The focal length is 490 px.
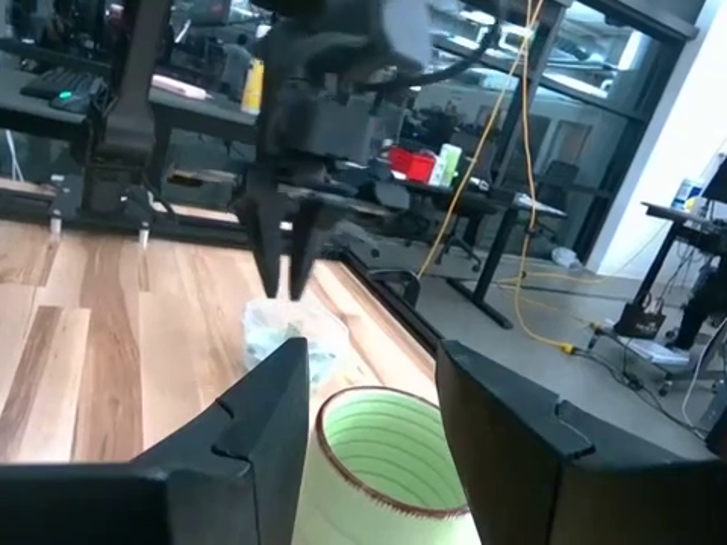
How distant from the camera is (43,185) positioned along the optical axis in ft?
2.231

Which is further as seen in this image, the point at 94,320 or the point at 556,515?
the point at 94,320

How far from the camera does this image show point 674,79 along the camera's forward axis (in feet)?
15.047

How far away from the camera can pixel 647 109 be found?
15.580 feet

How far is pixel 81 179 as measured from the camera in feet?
2.352

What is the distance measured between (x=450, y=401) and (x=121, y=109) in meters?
0.601

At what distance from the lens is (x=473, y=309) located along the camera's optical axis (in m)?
3.488

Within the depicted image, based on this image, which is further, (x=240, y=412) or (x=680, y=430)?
(x=680, y=430)

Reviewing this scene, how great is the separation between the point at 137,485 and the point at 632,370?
372.2 cm

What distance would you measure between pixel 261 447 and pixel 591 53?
528.8cm

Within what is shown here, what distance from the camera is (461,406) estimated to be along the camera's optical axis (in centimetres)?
9.0

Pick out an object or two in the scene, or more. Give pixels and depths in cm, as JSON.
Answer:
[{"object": "green cup", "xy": [393, 441], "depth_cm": 26.9}]

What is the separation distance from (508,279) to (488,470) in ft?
14.052

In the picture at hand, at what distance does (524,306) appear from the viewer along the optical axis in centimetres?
382.8

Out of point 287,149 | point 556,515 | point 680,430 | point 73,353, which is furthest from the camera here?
point 680,430

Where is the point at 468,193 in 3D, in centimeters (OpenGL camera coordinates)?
(63.7, 48.5, -304.2)

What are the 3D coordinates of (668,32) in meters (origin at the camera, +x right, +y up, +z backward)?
(2.681, 2.117, -4.460)

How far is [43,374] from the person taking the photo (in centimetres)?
34.5
